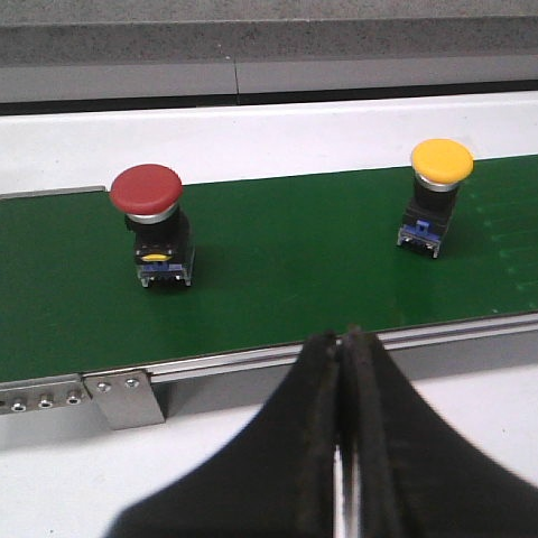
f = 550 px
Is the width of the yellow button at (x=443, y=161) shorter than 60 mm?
Yes.

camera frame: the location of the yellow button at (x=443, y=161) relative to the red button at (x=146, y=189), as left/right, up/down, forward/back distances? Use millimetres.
right by 165, up by 18, forward by 20

